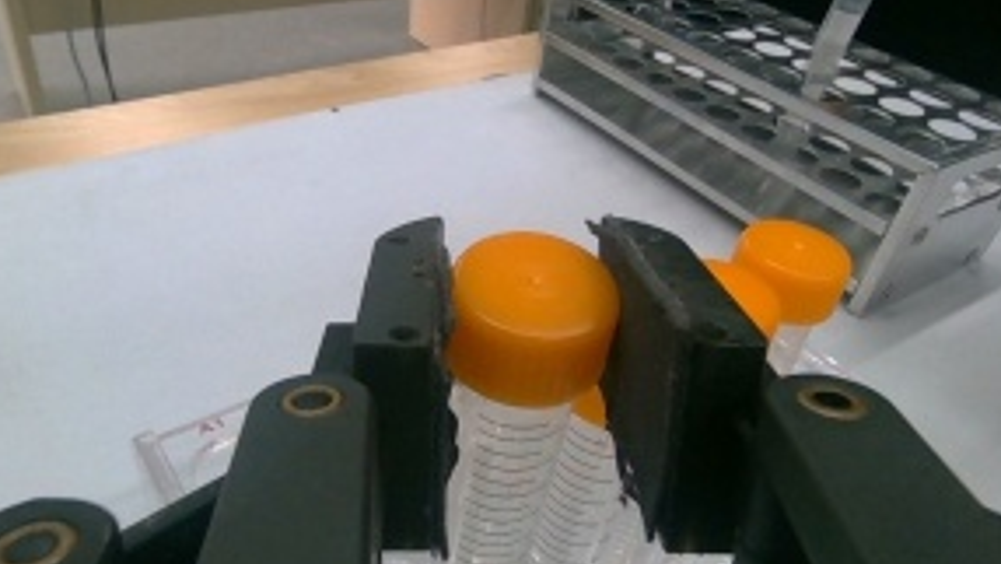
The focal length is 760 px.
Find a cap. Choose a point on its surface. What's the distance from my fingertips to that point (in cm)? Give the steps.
Where the fingertips would meet: at (512, 286), depth: about 11.2 cm
Cap: at (785, 250), depth: about 14.2 cm
Forward = object depth - fingertip depth = 14.2 - 11.2 = 3.0 cm
Right of the fingertips: about 5.4 cm
Down from the fingertips: about -0.6 cm
Straight-line distance = sqrt(forward^2 + right^2 + down^2) = sqrt(3.0^2 + 5.4^2 + (-0.6)^2) = 6.2 cm
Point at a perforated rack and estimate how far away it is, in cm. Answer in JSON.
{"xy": [901, 159], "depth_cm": 29.5}
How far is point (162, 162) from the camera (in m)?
0.38
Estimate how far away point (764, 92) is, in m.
0.34
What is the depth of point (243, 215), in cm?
35.3
